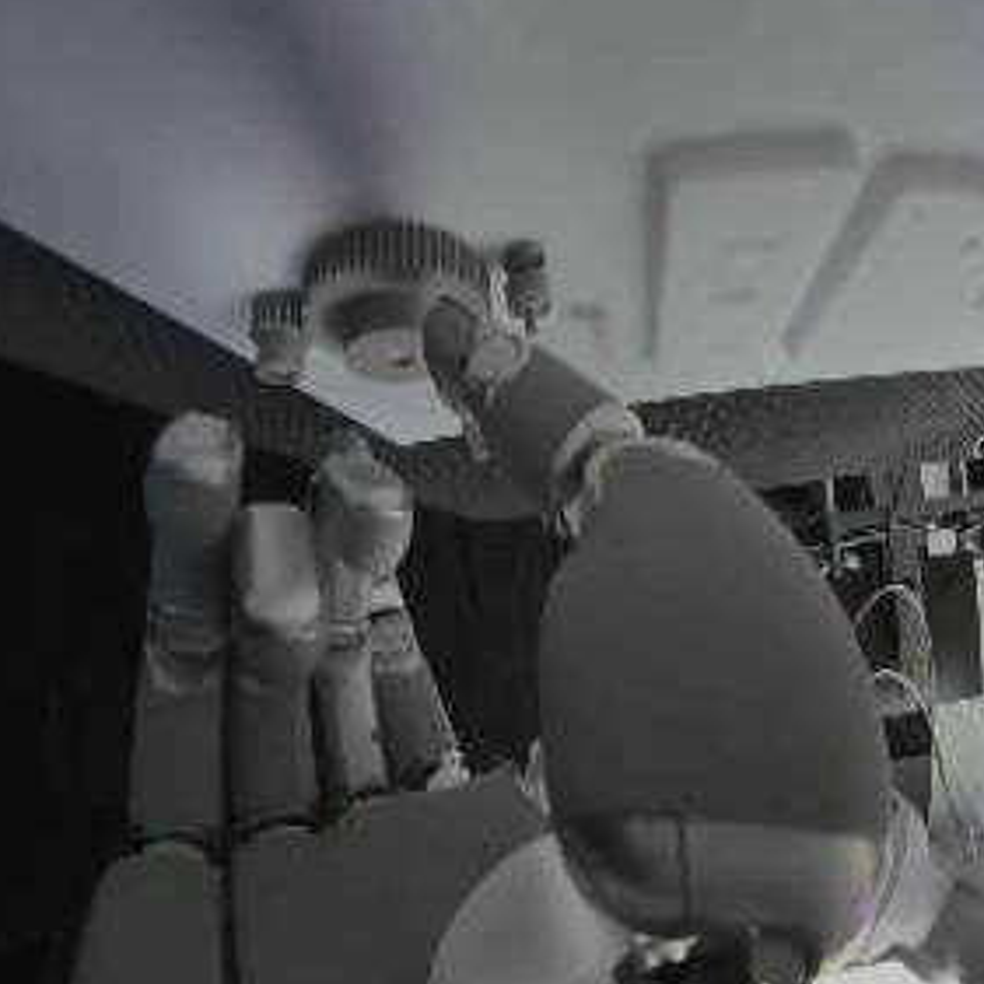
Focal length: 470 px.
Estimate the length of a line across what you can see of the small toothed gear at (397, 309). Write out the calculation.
Physical size ~ 4.5 cm
Opposite edges: (397, 222), (397, 379)
Size in pixels = 379 - 222 = 157 px
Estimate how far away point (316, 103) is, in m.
0.080
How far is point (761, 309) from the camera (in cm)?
15.2
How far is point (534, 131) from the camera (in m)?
0.091
